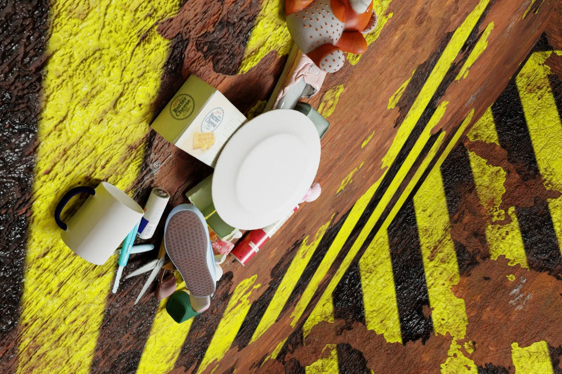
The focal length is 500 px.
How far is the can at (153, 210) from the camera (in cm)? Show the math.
Edges: (162, 188), (141, 238)
Actual size across the line of sight ≈ 9.5 cm
Size in the image = √((162 − 141)² + (238 − 188)²) = 54 px
Depth = focal length × actual size ÷ size in the image = 500 × 9.5 ÷ 54 = 88.0 cm
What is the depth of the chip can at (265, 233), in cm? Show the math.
Edges: (240, 263), (298, 206)
Actual size across the line of sight ≈ 21.6 cm
Size in the image = √((298 − 240)² + (263 − 206)²) = 81 px
Depth = focal length × actual size ÷ size in the image = 500 × 21.6 ÷ 81 = 133.3 cm
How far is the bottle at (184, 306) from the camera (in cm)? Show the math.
Edges: (167, 301), (208, 301)
Actual size across the line of sight ≈ 10.2 cm
Size in the image = 208 − 167 = 41 px
Depth = focal length × actual size ÷ size in the image = 500 × 10.2 ÷ 41 = 124.4 cm
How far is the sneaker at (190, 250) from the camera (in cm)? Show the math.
Edges: (178, 205), (199, 297)
Actual size across the line of sight ≈ 18.6 cm
Size in the image = √((199 − 178)² + (297 − 205)²) = 94 px
Depth = focal length × actual size ÷ size in the image = 500 × 18.6 ÷ 94 = 98.9 cm
